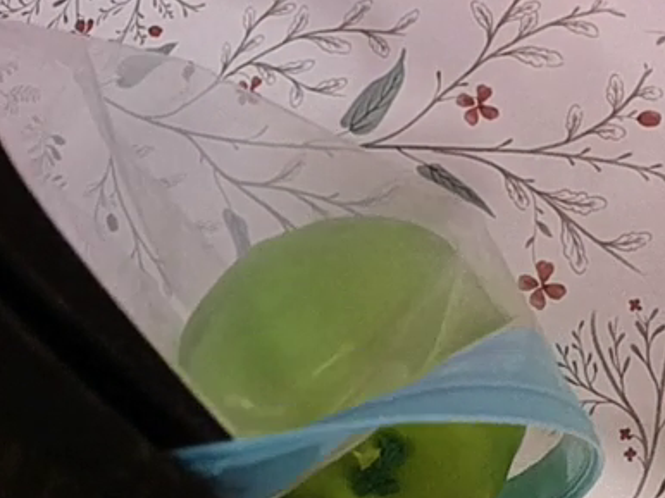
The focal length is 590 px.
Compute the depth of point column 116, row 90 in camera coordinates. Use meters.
Point column 116, row 90 sits about 0.244 m away.
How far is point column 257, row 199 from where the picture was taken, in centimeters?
Looks like 21.2 cm.
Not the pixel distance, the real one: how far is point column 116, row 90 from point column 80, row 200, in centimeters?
My estimate is 5.2 cm.
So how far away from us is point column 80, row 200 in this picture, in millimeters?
Point column 80, row 200 sits about 240 mm away.
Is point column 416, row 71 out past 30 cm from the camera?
Nope.
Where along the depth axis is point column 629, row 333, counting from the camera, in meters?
The camera is 0.163 m from point column 629, row 333.
